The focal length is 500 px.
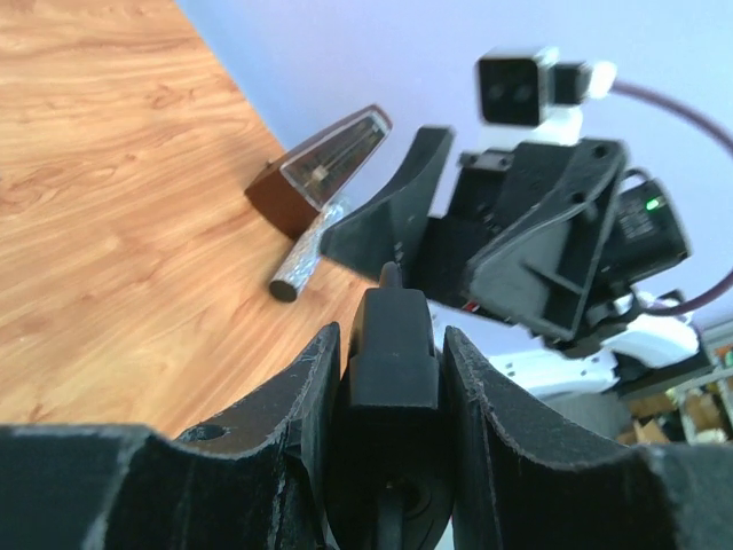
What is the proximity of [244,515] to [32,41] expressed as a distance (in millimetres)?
639

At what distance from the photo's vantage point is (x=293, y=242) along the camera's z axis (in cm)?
70.1

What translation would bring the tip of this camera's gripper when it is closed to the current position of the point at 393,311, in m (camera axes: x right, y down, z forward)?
(-0.002, -0.010, -0.026)

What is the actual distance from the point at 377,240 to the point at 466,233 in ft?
0.181

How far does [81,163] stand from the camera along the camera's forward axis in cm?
51.2

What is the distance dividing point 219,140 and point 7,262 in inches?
12.92

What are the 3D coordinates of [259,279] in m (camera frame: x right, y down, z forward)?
(-0.131, 0.005, 0.622)

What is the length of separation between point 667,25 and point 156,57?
654mm

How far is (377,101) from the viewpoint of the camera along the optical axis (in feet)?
2.524

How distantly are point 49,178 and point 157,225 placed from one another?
104mm

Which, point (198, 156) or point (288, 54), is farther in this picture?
point (288, 54)

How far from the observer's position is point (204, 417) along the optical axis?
48.4 cm

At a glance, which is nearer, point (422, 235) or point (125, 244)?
point (422, 235)

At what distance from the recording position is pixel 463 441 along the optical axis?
0.100 metres

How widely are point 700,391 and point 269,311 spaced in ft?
16.385

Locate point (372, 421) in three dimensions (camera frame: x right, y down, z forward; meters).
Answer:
(0.001, 0.030, 0.100)

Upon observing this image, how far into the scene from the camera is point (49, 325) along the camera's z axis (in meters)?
0.421

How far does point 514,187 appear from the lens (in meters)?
0.264

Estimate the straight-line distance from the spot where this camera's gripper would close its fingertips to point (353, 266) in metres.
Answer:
0.094

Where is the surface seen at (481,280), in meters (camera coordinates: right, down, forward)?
(0.043, 0.002, 0.183)

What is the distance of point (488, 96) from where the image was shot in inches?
11.60

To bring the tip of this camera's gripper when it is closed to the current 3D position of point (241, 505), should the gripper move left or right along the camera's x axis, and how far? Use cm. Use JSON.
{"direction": "left", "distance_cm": 2.2}

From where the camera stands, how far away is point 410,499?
4.10 inches

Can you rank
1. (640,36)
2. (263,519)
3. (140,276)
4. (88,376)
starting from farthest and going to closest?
(640,36)
(140,276)
(88,376)
(263,519)

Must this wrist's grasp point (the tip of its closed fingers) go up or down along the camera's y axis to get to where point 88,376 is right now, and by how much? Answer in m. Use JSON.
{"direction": "down", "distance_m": 0.066}

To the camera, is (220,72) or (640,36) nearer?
(640,36)

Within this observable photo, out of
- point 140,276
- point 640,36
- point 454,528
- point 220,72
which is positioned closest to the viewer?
point 454,528
